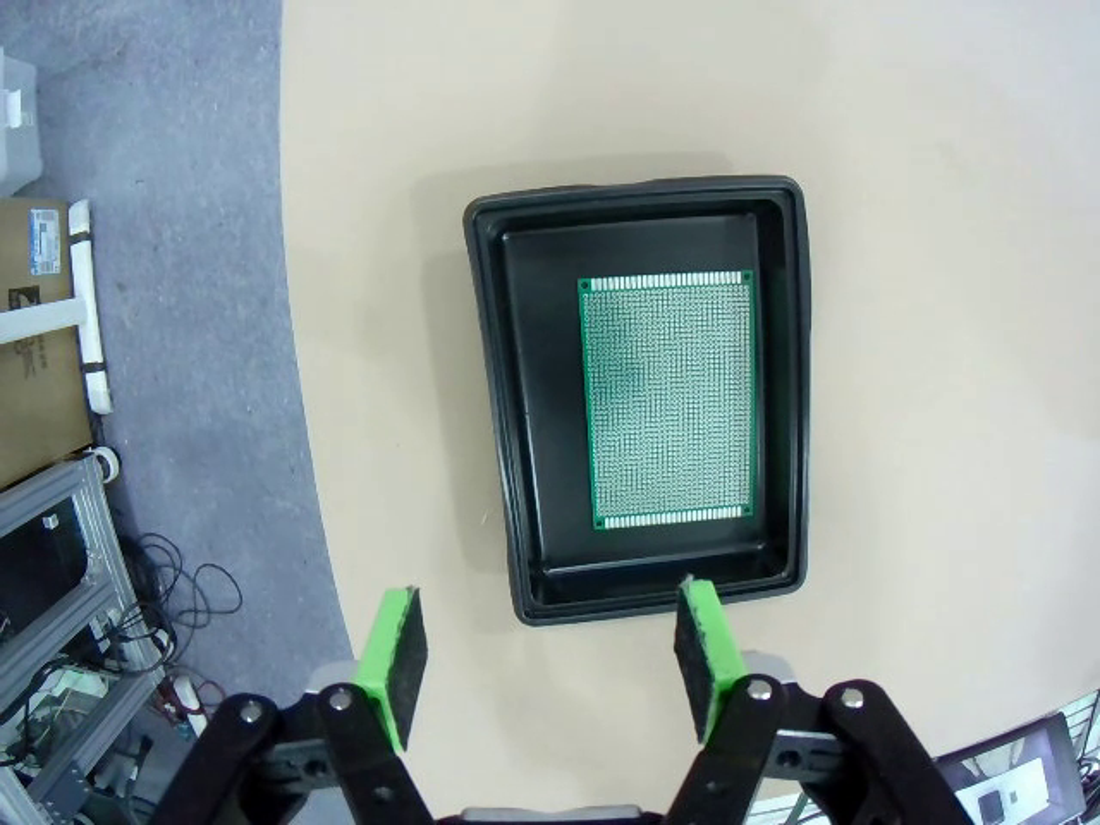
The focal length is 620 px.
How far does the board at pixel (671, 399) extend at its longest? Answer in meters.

about 0.119 m

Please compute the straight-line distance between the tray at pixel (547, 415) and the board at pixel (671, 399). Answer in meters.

about 0.057 m

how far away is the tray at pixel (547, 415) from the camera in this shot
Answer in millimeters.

about 282 mm

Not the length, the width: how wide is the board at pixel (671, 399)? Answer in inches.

about 3.1 in

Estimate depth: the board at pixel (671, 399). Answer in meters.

about 0.281 m

